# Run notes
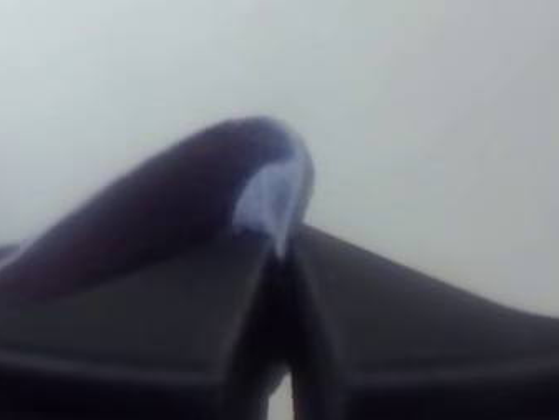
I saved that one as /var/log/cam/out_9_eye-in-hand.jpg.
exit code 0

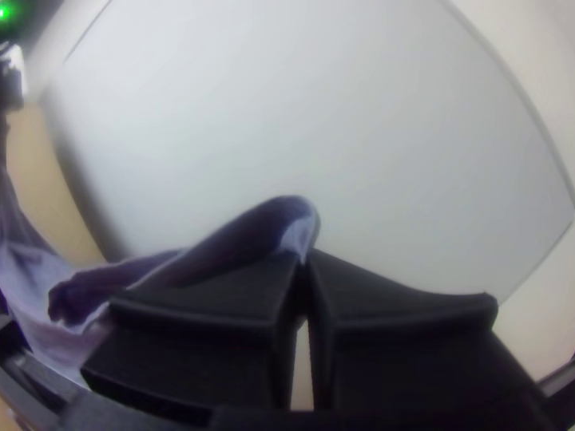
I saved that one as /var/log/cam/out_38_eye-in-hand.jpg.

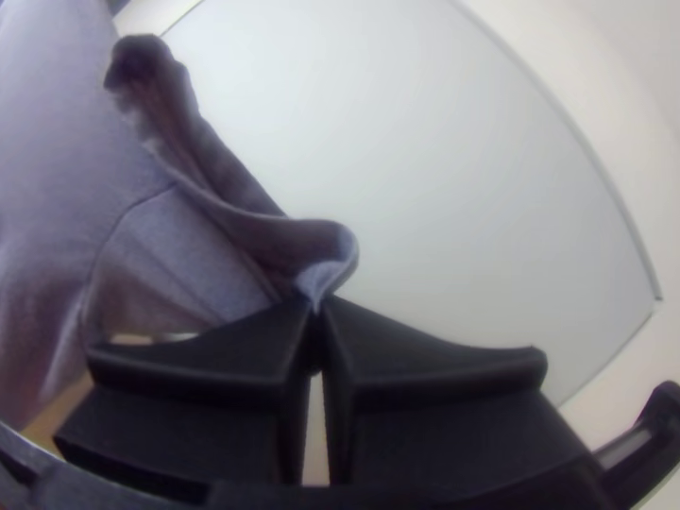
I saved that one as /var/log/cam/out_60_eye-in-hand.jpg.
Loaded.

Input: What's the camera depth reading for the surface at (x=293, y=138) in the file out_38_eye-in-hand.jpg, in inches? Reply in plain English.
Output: The scene depth at the surface at (x=293, y=138) in the file out_38_eye-in-hand.jpg is 26.6 in.
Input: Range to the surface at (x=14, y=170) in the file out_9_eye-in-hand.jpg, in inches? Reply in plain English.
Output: The z-distance from the camera to the surface at (x=14, y=170) in the file out_9_eye-in-hand.jpg is 31.3 in.
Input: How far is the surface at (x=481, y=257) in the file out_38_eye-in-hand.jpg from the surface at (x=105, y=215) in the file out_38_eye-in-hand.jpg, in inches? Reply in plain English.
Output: The surface at (x=481, y=257) in the file out_38_eye-in-hand.jpg and the surface at (x=105, y=215) in the file out_38_eye-in-hand.jpg sit about 47.8 in from each other.
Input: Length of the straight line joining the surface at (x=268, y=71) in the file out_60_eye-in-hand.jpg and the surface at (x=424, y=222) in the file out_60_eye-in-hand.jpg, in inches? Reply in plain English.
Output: The actual distance between the surface at (x=268, y=71) in the file out_60_eye-in-hand.jpg and the surface at (x=424, y=222) in the file out_60_eye-in-hand.jpg is close to 24.5 in.
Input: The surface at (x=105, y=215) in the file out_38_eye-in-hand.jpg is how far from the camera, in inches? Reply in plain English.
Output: The surface at (x=105, y=215) in the file out_38_eye-in-hand.jpg lies at roughly 32.4 in from the camera.
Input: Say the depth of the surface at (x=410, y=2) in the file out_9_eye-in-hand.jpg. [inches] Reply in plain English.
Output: The surface at (x=410, y=2) in the file out_9_eye-in-hand.jpg lies at roughly 25.8 in from the camera.
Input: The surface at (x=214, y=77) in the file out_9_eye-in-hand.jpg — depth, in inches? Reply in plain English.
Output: The surface at (x=214, y=77) in the file out_9_eye-in-hand.jpg sits 28.1 in from the camera.
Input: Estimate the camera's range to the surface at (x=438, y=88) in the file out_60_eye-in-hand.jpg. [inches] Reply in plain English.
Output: Judging by eye, the surface at (x=438, y=88) in the file out_60_eye-in-hand.jpg is 29.3 in from the camera.
